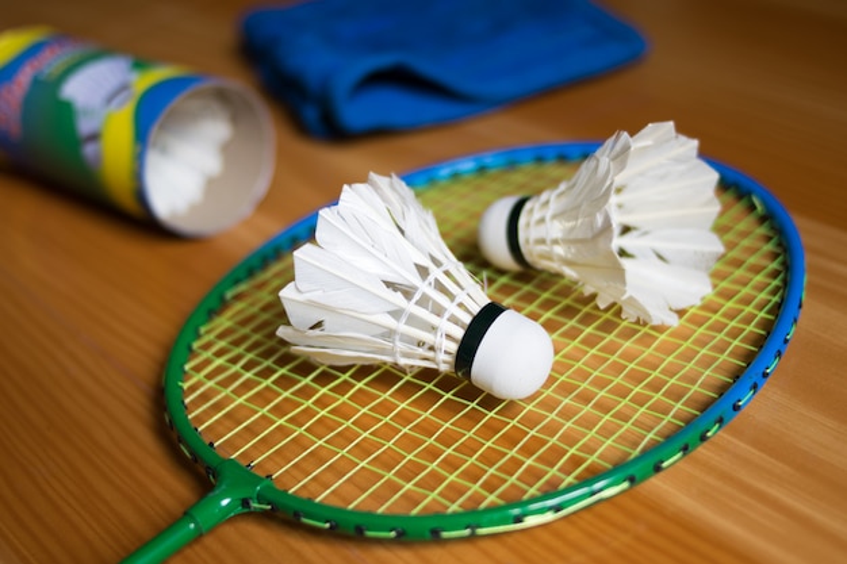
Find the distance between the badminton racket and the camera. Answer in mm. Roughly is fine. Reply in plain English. In this image, the depth of the badminton racket is roughly 471 mm.
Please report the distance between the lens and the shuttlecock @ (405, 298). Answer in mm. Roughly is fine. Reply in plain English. Seen from the camera, the shuttlecock @ (405, 298) lies at a depth of 473 mm.
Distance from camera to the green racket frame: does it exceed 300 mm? yes
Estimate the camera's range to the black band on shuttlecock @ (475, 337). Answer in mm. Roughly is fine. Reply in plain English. The black band on shuttlecock @ (475, 337) sits 458 mm from the camera.
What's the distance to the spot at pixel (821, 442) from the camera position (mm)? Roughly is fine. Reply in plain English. The z-distance from the camera to the spot at pixel (821, 442) is 454 mm.
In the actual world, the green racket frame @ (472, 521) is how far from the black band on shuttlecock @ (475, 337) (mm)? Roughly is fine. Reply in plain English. The segment joining the green racket frame @ (472, 521) and the black band on shuttlecock @ (475, 337) has a length of 64 mm.
